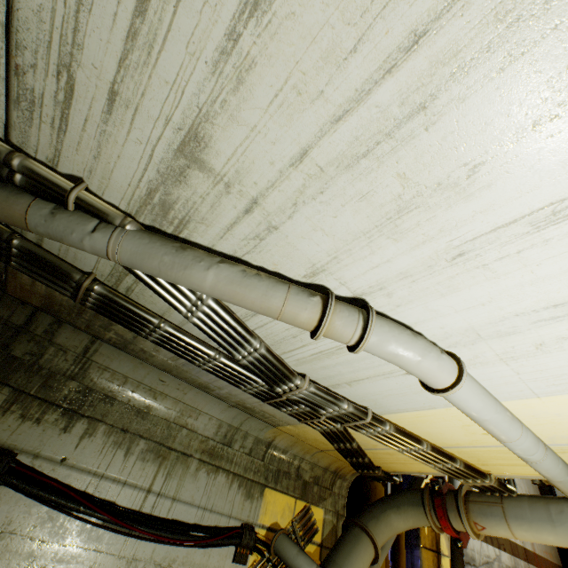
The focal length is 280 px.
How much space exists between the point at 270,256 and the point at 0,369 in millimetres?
3318

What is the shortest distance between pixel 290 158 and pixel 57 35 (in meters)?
1.02

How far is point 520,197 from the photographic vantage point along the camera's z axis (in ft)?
3.87

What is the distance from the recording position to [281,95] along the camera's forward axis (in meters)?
1.10

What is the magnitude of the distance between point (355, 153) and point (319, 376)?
7.07 ft

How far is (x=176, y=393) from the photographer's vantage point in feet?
12.7

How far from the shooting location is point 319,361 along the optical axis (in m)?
2.57

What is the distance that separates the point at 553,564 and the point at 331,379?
14.2 meters

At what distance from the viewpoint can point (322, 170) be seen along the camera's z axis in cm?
128

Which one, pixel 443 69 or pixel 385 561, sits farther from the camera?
pixel 385 561

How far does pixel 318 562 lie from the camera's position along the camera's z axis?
4332mm

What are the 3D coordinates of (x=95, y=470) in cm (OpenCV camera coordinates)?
(-209, 207, 314)

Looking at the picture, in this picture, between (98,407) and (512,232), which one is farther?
(98,407)

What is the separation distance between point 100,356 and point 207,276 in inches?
107

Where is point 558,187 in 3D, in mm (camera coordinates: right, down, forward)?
(1085, -380, 1122)

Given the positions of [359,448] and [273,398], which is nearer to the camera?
[273,398]

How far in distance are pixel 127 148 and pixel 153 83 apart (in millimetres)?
374

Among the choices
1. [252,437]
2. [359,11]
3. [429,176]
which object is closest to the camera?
[359,11]

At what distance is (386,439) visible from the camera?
3.25 meters

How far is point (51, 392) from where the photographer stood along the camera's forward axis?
317 cm

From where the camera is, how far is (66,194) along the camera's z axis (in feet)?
5.02

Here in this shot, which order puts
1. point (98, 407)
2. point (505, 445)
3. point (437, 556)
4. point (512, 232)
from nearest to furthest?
point (512, 232)
point (505, 445)
point (98, 407)
point (437, 556)

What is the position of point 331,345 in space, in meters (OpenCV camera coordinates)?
(0.39, 0.51, 2.33)
